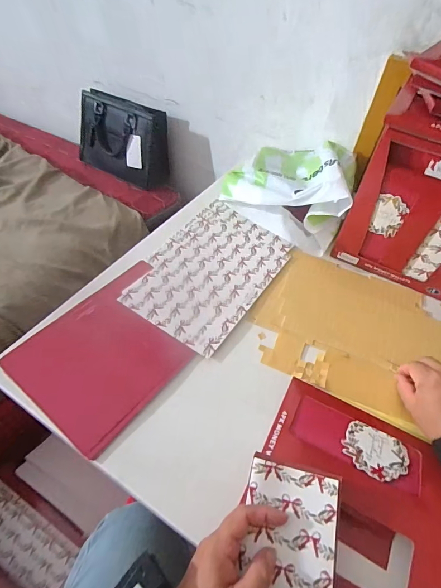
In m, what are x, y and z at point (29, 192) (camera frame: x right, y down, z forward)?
(-0.483, -0.257, 0.865)

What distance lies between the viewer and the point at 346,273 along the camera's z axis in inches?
24.24

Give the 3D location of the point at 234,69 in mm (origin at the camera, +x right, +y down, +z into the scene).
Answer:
(32, -525, 800)

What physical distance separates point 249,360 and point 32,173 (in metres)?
0.793

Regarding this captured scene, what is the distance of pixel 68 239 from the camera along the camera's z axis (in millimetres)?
790

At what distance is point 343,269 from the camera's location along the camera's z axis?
621 millimetres

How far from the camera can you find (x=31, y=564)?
25.26 inches

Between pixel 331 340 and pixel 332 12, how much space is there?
60.8cm

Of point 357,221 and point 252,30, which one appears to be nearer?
point 357,221

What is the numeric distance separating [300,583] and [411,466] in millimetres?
179

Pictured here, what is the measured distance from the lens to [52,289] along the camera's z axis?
718mm

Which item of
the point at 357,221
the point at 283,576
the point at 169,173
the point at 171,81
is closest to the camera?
the point at 283,576

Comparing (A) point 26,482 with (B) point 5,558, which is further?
(A) point 26,482

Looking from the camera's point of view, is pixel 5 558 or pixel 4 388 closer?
pixel 4 388

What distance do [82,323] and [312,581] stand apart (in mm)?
403

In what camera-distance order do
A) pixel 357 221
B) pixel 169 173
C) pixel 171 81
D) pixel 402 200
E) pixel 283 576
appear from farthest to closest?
pixel 169 173 > pixel 171 81 > pixel 357 221 > pixel 402 200 > pixel 283 576

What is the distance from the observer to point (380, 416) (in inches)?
17.05

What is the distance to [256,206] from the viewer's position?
0.629 m

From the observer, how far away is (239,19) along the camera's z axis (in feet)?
2.395

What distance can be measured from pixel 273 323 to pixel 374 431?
0.196 m

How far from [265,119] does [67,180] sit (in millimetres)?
549

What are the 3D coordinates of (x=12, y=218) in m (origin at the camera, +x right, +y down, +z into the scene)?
(-0.492, -0.177, 0.807)

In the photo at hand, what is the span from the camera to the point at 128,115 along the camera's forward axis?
0.910 meters
